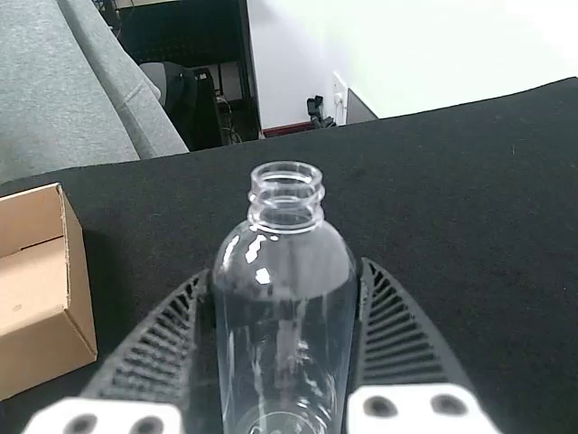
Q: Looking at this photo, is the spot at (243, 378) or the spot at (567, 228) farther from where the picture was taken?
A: My answer is the spot at (567, 228).
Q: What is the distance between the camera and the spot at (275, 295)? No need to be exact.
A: Depth: 110 mm.
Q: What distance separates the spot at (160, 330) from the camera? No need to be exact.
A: 102 mm from the camera.
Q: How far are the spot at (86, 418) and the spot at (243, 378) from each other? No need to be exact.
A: Around 55 mm, point to point.
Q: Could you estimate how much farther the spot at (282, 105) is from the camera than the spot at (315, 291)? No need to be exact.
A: Something like 1573 mm.
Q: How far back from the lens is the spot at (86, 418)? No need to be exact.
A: I'd say 75 mm.
